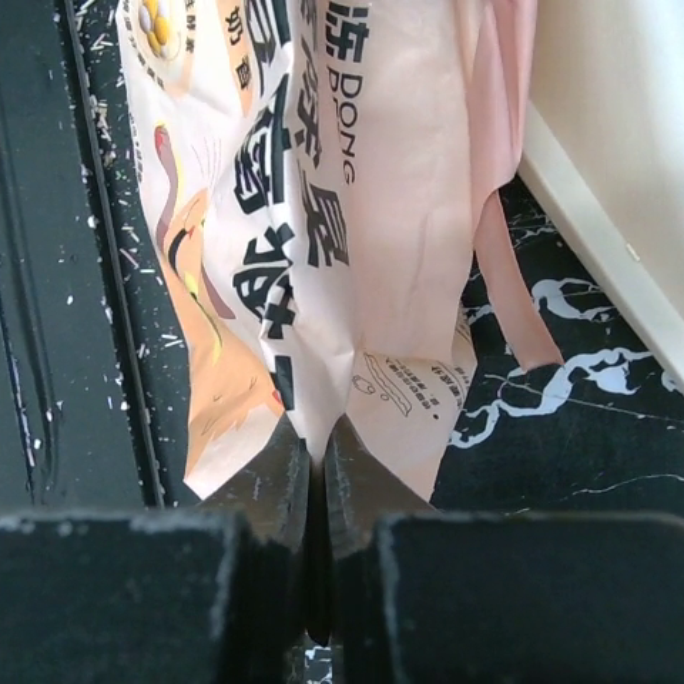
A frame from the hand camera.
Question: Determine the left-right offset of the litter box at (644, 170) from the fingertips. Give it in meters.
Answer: right by 0.097 m

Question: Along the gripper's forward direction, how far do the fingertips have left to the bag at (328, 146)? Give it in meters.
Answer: approximately 0.039 m

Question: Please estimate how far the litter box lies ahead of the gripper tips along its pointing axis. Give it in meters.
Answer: approximately 0.064 m

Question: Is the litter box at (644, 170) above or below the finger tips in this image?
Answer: above

